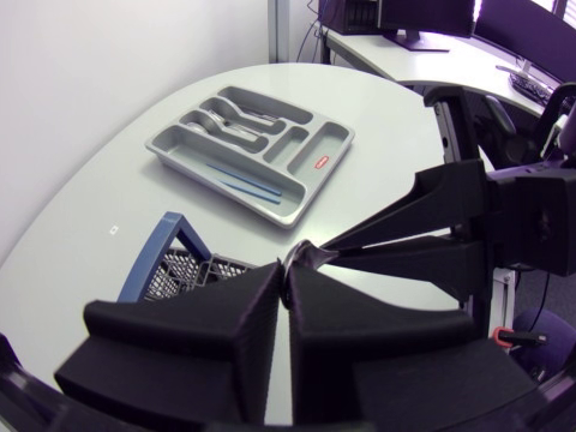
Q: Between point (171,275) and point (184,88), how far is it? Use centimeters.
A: About 69.9 centimeters apart.
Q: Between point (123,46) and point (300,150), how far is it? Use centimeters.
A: About 56.1 centimeters apart.
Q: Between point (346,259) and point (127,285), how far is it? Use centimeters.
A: About 14.4 centimeters apart.
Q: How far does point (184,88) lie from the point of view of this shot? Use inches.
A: 29.5 inches.
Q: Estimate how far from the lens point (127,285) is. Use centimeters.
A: That's 16.0 centimeters.
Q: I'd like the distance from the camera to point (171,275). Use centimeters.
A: About 27.1 centimeters.
